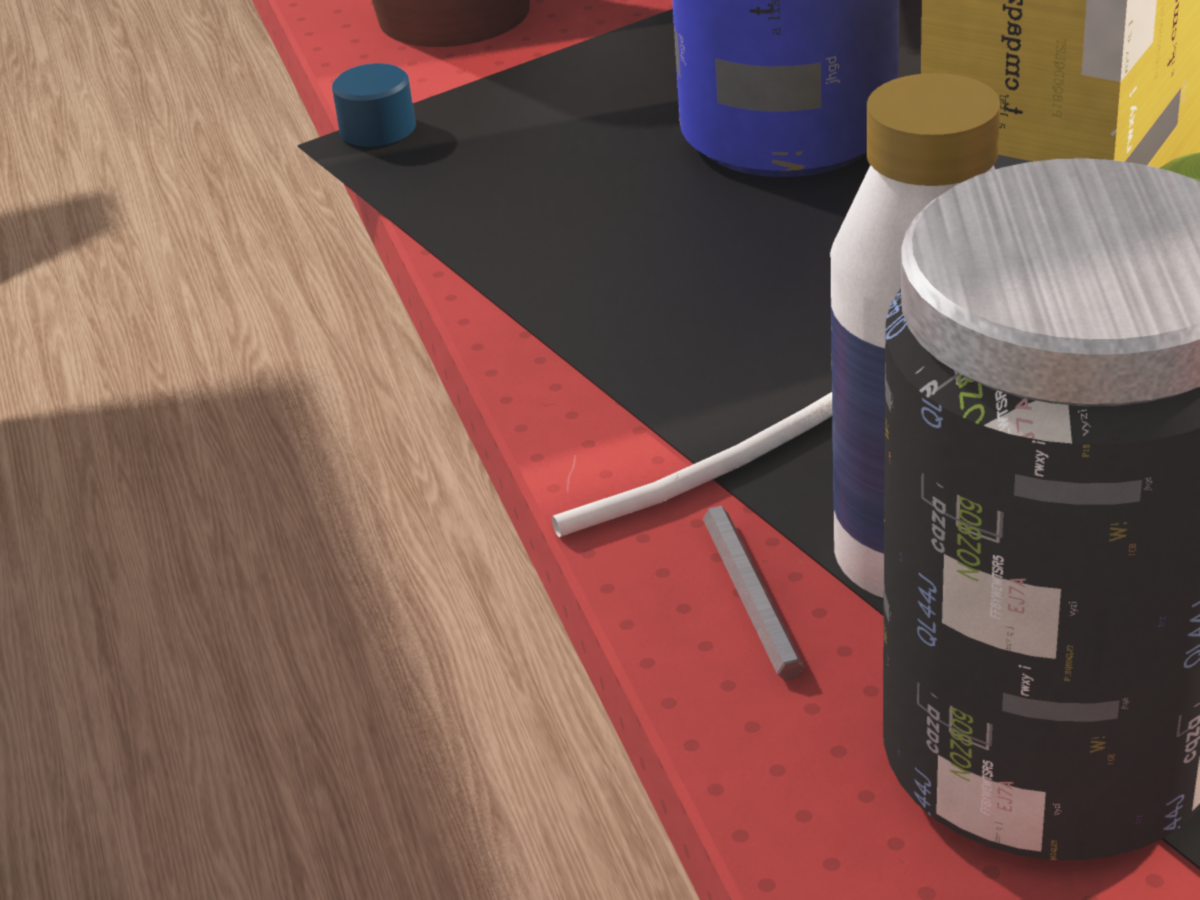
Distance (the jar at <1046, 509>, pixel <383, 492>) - 1455 millimetres
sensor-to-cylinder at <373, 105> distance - 735 millimetres
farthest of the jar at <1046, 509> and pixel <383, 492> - Pixel <383, 492>
